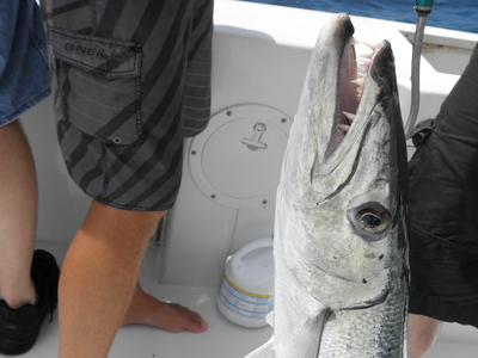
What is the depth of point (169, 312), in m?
1.469
